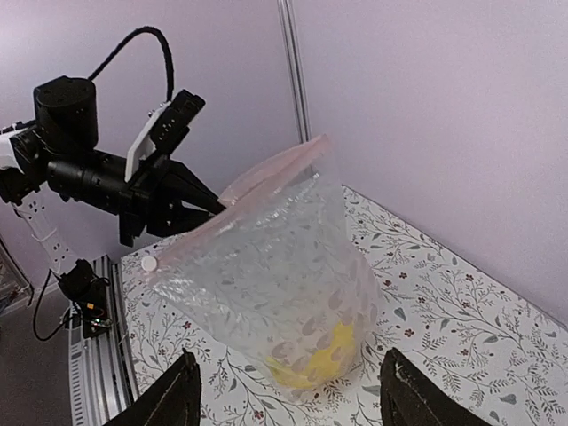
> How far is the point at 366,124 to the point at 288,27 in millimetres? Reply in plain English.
Around 395 mm.
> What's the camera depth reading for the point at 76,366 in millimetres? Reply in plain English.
That's 477 mm.
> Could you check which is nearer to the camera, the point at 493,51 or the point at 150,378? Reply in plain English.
The point at 493,51 sits closer.
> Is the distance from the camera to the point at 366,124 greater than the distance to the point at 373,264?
Yes
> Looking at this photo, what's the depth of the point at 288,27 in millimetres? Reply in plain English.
800 mm, roughly.
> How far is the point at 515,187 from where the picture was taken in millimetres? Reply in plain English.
Around 431 mm.
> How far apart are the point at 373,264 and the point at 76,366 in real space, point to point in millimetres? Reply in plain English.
Approximately 686 mm.
